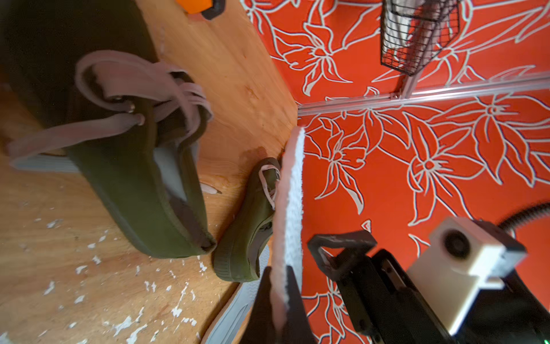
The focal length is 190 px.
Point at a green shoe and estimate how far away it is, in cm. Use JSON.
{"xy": [247, 234], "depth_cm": 30.9}
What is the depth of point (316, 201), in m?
0.77
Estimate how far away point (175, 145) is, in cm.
17.0
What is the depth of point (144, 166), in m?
0.15
